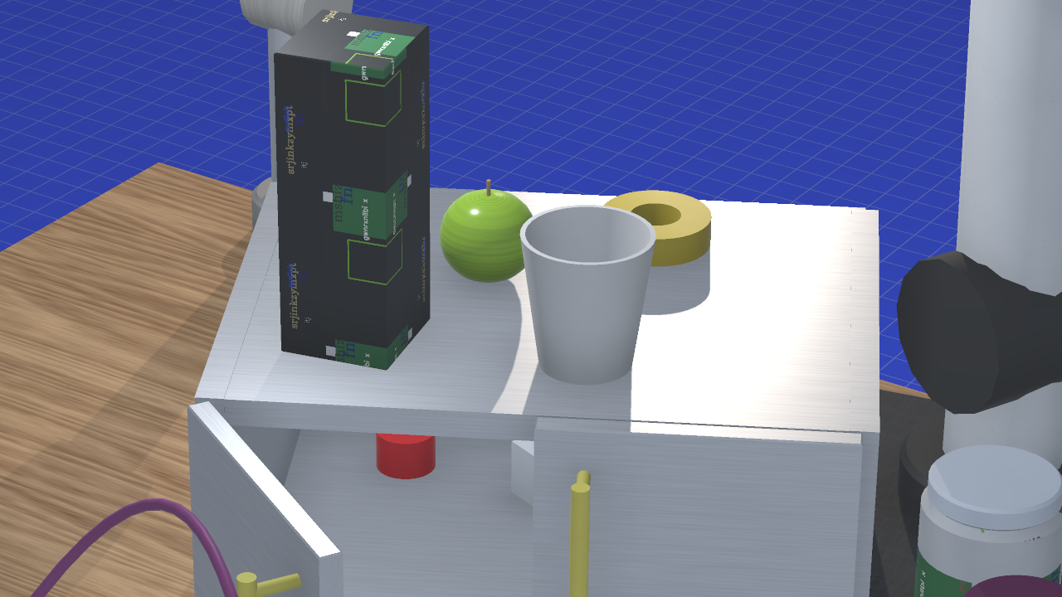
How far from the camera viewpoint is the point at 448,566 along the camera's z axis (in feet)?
7.230

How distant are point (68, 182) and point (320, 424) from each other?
9.120 ft

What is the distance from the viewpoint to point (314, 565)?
73.98 inches

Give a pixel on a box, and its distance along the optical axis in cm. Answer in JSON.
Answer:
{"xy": [353, 187], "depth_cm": 200.8}

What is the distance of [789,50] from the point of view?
203.77 inches

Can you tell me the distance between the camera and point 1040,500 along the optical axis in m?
2.102

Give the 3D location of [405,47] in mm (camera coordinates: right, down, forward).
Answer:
(-72, -143, 1996)

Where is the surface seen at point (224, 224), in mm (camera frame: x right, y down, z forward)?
(-234, -57, 2673)

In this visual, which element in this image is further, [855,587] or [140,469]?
[140,469]

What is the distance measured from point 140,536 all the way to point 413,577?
19.5 centimetres

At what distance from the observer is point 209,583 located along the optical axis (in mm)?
2046

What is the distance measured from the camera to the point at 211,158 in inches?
189.77

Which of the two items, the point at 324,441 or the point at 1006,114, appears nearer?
the point at 1006,114

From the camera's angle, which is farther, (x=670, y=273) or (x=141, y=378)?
(x=141, y=378)

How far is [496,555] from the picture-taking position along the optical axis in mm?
2217

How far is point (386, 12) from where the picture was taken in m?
5.289

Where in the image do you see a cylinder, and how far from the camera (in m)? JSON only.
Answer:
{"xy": [405, 455], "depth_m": 2.292}

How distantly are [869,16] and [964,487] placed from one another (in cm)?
323.2

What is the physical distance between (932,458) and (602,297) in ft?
1.240
